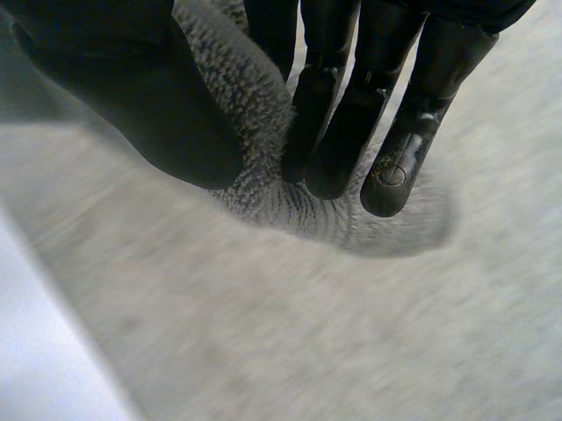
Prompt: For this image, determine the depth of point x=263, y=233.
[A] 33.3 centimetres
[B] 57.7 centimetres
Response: B

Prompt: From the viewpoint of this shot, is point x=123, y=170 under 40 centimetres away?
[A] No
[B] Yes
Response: A

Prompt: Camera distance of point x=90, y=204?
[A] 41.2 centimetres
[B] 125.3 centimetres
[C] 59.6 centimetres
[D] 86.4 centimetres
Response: C

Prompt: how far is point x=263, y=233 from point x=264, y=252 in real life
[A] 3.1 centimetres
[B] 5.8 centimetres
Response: A

